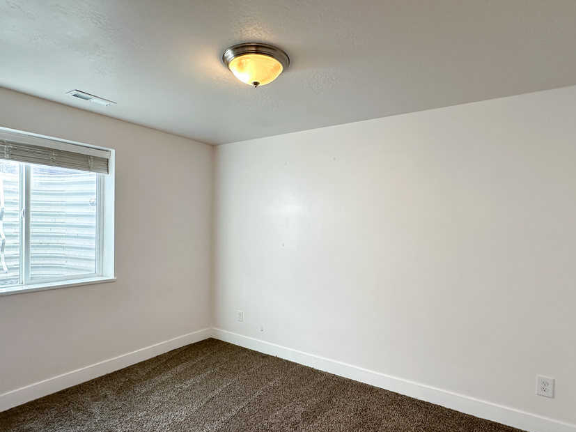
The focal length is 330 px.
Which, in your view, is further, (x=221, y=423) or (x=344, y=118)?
(x=344, y=118)

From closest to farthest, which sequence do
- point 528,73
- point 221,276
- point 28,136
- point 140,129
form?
point 528,73
point 28,136
point 140,129
point 221,276

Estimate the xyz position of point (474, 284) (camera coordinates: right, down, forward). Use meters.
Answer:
(1.38, 0.52, 2.42)

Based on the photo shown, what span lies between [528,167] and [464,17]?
1.28 metres

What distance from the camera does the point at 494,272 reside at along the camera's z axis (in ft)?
7.72

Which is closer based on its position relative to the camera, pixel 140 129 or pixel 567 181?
pixel 567 181

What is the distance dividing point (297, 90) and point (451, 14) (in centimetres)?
105

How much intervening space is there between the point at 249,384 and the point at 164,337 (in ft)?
4.00

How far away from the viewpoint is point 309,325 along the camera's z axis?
321cm

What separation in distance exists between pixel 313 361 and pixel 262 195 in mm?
1801

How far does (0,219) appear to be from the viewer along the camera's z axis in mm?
2491

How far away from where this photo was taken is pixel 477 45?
173 centimetres

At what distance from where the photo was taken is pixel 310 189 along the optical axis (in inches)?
128

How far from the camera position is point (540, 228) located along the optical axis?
2.23 meters

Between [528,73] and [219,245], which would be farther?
[219,245]

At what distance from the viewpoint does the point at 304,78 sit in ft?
7.03

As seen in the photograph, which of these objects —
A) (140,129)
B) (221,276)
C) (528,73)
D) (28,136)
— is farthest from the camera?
(221,276)

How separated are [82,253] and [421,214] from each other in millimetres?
3013

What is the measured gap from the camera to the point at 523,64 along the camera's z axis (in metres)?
1.90

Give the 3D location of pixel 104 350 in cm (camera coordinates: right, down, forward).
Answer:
(-169, 124, 291)

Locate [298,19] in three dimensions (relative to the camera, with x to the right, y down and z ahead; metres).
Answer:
(0.05, -0.89, 1.55)

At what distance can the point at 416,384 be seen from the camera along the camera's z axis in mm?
2597

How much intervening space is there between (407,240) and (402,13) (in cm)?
170
